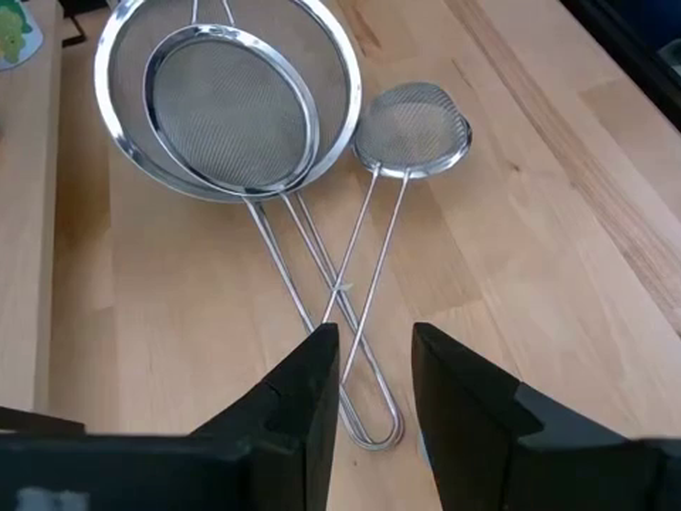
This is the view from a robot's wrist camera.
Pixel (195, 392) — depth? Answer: 276 millimeters.
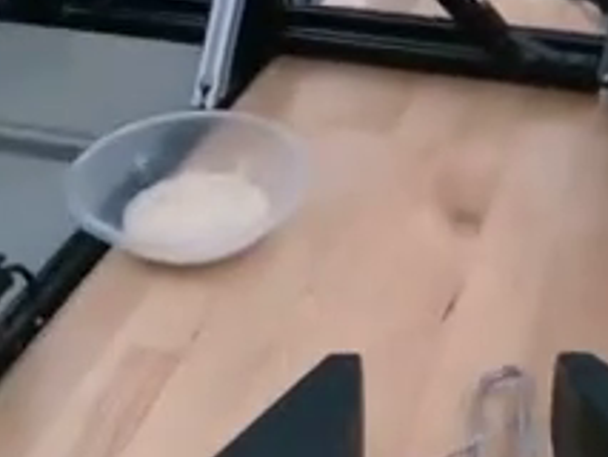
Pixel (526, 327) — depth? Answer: 537 millimeters.
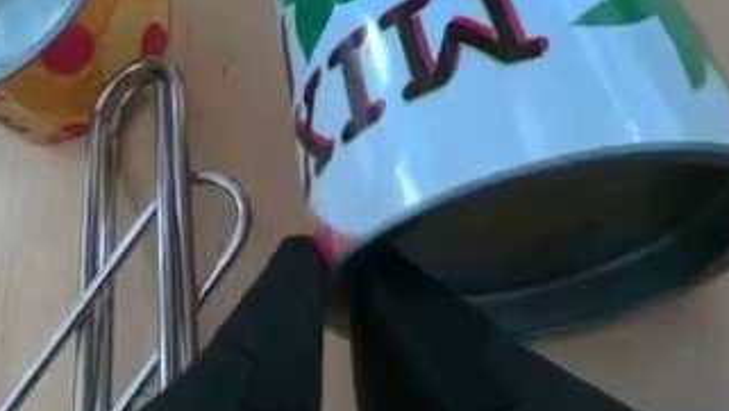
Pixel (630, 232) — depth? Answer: 128 millimeters.
